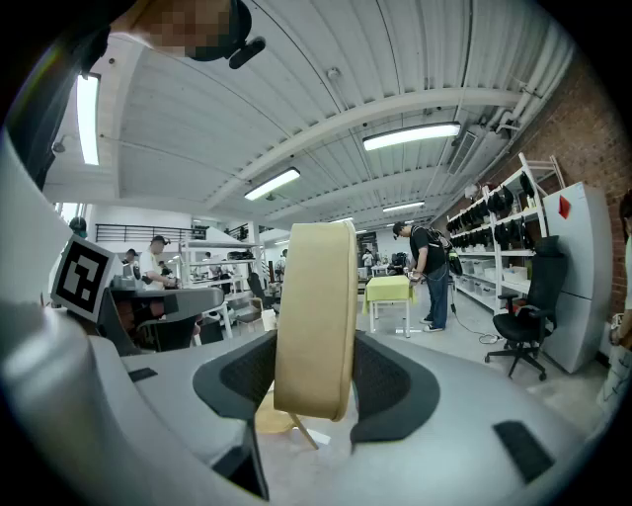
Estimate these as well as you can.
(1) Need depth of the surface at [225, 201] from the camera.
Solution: Somewhere near 2.97 meters.
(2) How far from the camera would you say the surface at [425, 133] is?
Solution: That's 1.16 meters.
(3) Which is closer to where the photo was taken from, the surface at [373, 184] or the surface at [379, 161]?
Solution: The surface at [379, 161] is closer to the camera.
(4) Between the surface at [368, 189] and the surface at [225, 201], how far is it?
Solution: It's about 3.25 meters.
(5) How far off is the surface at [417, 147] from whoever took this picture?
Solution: Close to 1.88 meters.
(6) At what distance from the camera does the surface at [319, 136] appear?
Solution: The camera is 1.48 meters from the surface at [319, 136].
